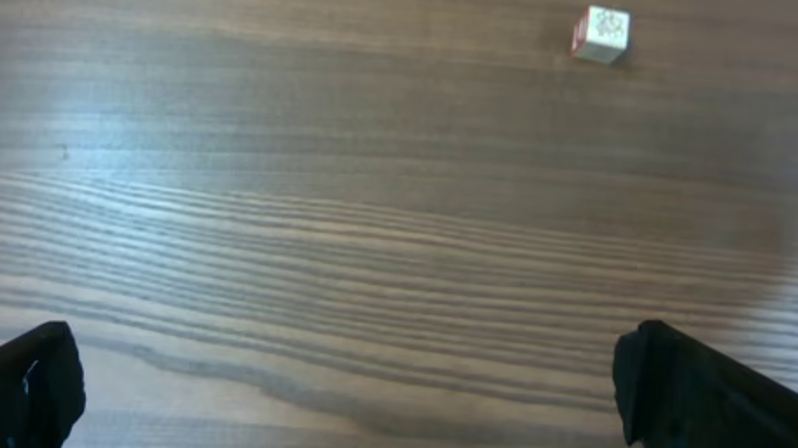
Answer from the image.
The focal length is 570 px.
> In the approach direction, what's the distance between the fingertips and the pale cube near (x=599, y=44), in inches?
13.1 inches
> L/R offset to the pale cube near (x=599, y=44) from the tips, in inches?
right 6.9 inches
